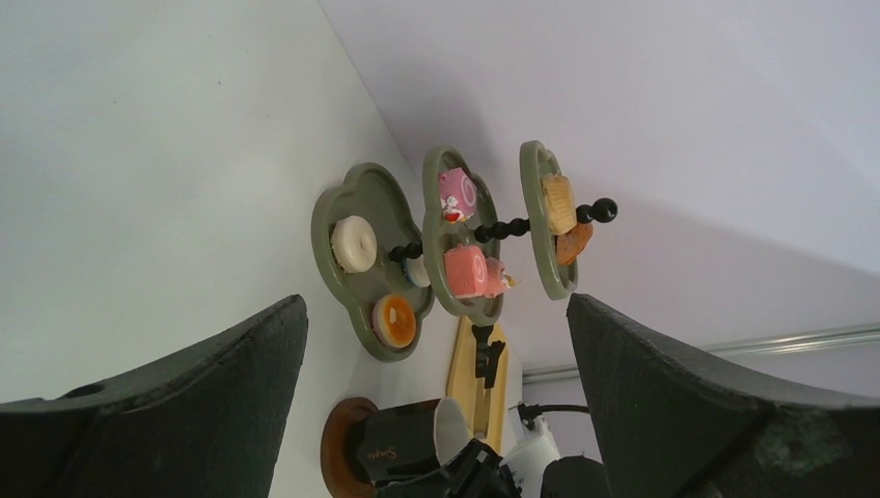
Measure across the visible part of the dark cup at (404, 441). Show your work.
Actual span ~ 12.9 cm
Edge pixels: (346, 457), (467, 426)
Span in the image = sqrt((467 - 346)**2 + (457 - 426)**2) = 125 px
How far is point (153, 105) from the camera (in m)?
0.365
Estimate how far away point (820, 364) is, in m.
0.914
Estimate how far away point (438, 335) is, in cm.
75.2
